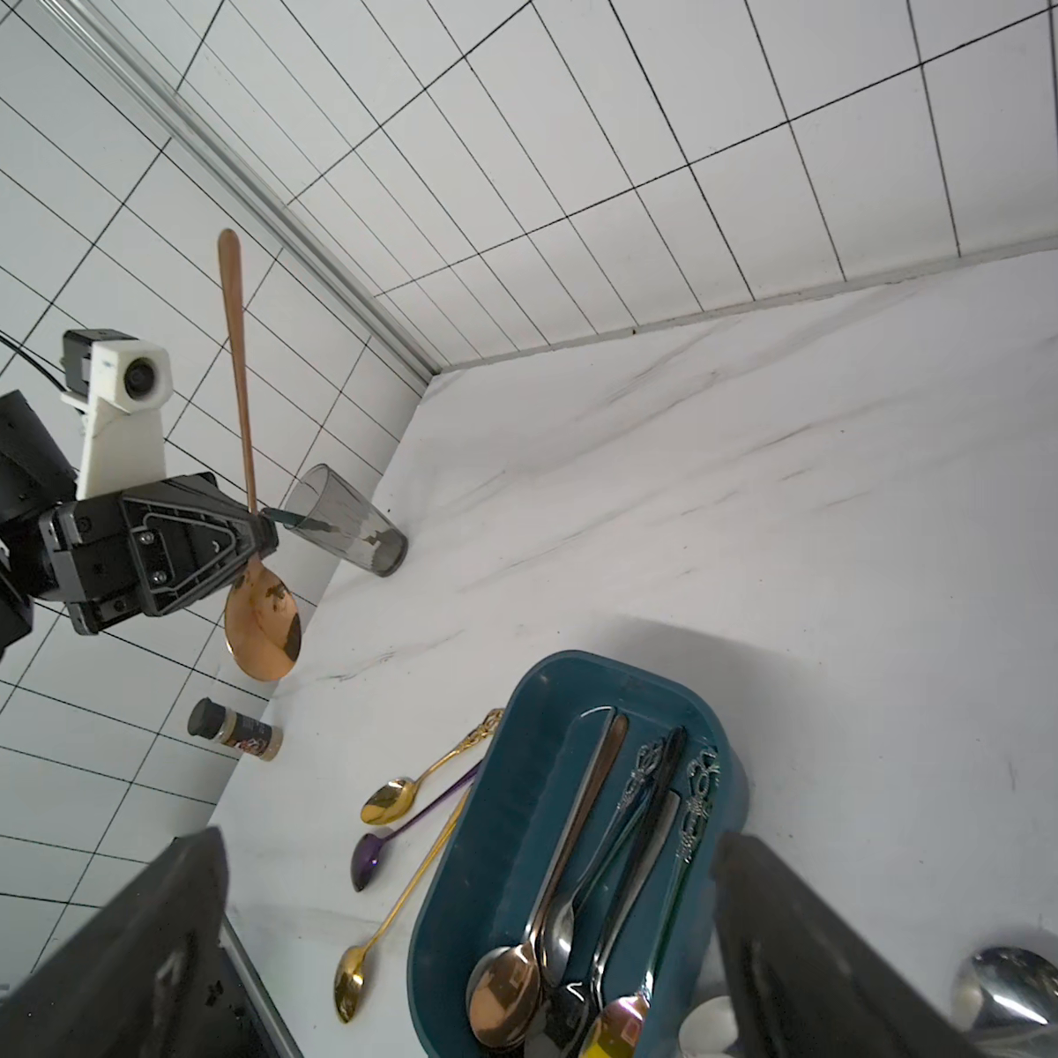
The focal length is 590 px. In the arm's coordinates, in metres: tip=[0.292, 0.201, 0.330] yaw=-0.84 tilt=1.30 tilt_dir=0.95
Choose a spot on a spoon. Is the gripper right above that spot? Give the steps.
Spoon: at (263, 619)
Spot straight below the gripper: (894, 1041)
Offset right in the picture ≈ -0.170 m
Offset up in the picture ≈ 0.146 m
Picture right, in the arm's axes = (cos(yaw), sin(yaw)) = (cos(-0.84), sin(-0.84)) = (0.667, -0.745)
Picture up, in the arm's axes = (-sin(yaw), cos(yaw)) = (0.745, 0.667)
Move = offset right × picture right + offset up × picture up = -0.170 × (0.667, -0.745) + 0.146 × (0.745, 0.667) = (-0.005, 0.224) m
New position = tip + move = (0.292, 0.201) + (-0.005, 0.224) = (0.287, 0.425) m
Distance to move = √((-0.005)² + 0.224²) = 0.224 m
Lined up (within 0.02 m)? 0.224 ≥ 0.02, so no
